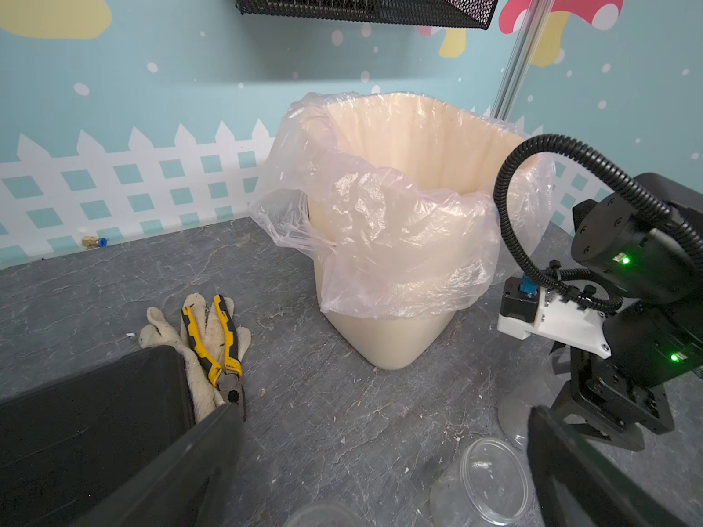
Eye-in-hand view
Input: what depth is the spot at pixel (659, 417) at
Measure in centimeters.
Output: 19.6 centimeters
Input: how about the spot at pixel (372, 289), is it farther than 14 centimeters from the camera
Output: yep
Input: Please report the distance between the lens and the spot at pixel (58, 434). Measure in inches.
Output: 11.1 inches
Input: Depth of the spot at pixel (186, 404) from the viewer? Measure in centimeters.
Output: 31.4 centimeters
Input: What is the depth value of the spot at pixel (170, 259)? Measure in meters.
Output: 0.514 meters
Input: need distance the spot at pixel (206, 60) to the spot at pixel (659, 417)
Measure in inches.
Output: 25.6 inches
